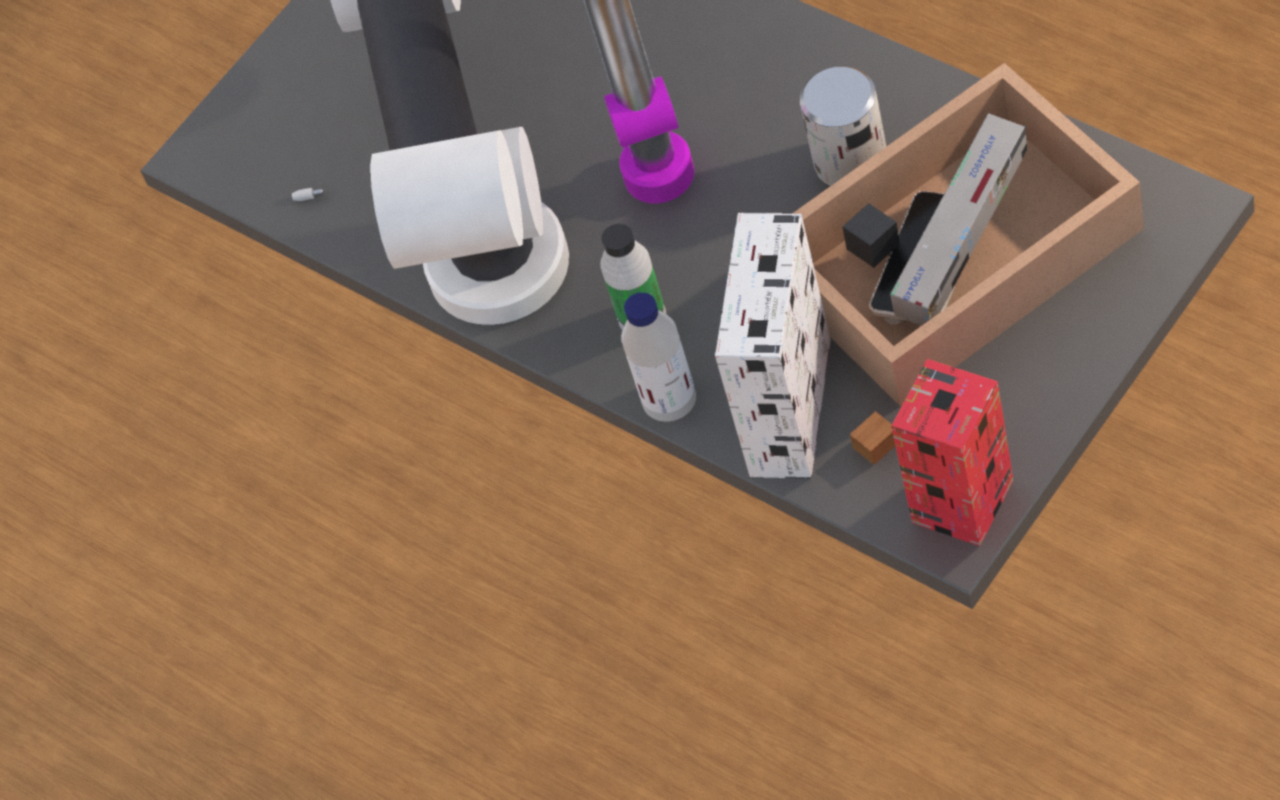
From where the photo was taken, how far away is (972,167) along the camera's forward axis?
3.133 metres

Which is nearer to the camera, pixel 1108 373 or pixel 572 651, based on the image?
pixel 1108 373

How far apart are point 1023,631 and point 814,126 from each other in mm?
1024

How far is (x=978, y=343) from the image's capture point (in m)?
3.128

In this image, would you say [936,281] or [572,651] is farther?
[572,651]

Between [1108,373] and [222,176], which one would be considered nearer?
[1108,373]

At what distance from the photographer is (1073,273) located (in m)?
3.152

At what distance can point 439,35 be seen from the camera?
10.415ft

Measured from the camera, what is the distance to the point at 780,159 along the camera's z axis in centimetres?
330.3

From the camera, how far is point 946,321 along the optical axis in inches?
120.84

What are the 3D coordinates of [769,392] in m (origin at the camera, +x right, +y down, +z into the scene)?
(0.116, -0.007, 2.973)

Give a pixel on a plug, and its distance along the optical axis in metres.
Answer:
(306,194), 3.375 metres

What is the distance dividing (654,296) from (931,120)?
12.56 inches

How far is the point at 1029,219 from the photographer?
3.205 meters

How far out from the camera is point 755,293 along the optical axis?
2964 millimetres

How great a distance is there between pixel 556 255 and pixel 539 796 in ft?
3.222

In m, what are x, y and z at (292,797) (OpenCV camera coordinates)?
(-0.427, 0.488, 4.064)

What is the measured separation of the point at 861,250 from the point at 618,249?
9.40 inches
